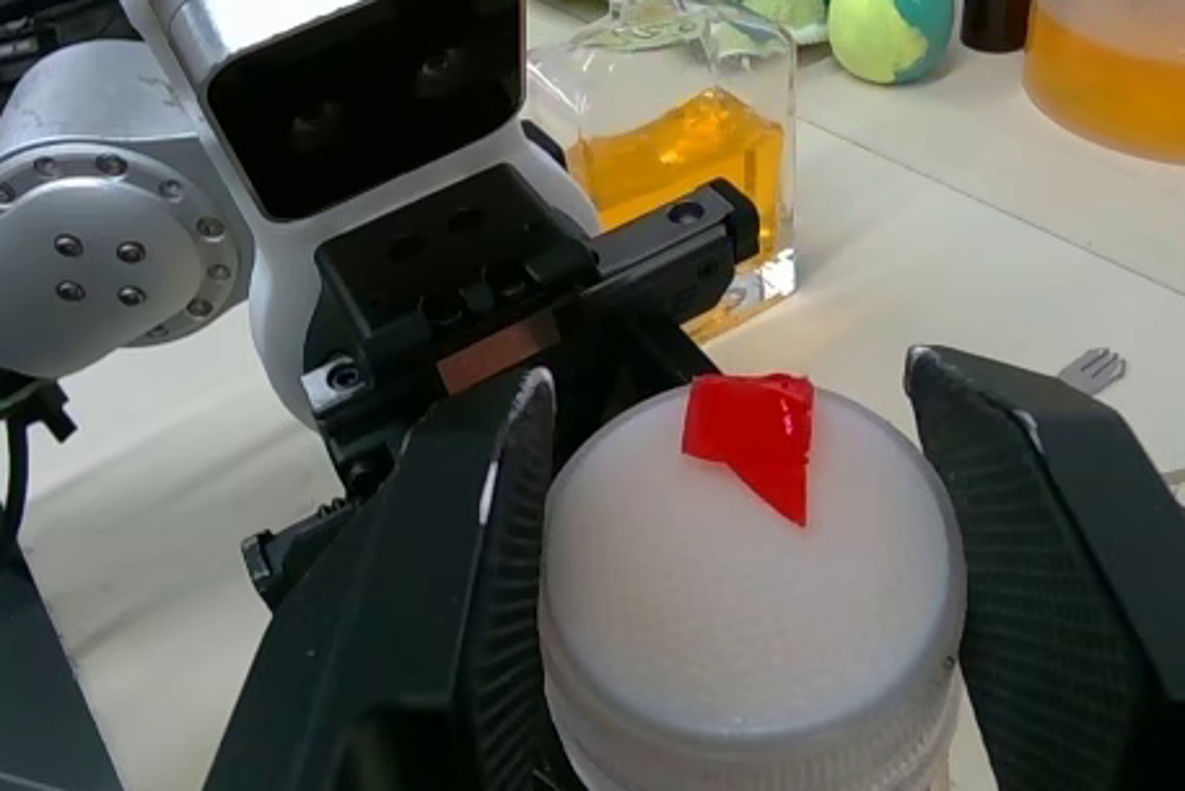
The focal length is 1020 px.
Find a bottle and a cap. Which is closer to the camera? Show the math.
Bottle: at (667, 99), depth: about 33.6 cm
Cap: at (753, 688), depth: about 7.7 cm
Compare the depths: 7.7 < 33.6
Answer: cap
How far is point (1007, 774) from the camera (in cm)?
8.2
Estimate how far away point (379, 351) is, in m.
0.138
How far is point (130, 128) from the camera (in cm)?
19.9
